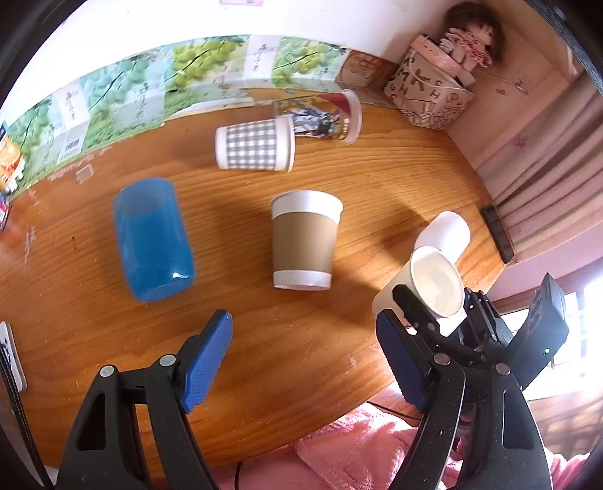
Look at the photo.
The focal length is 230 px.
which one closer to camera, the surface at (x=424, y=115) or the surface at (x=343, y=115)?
the surface at (x=343, y=115)
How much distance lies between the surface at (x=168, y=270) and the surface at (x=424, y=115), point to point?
58.6cm
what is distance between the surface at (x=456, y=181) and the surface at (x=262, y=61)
48.0cm
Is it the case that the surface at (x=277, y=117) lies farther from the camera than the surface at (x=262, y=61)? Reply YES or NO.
NO
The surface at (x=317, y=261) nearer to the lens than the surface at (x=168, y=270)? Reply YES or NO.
NO
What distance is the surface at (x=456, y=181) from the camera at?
42.7cm
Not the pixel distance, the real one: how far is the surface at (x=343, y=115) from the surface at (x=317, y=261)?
21.0cm
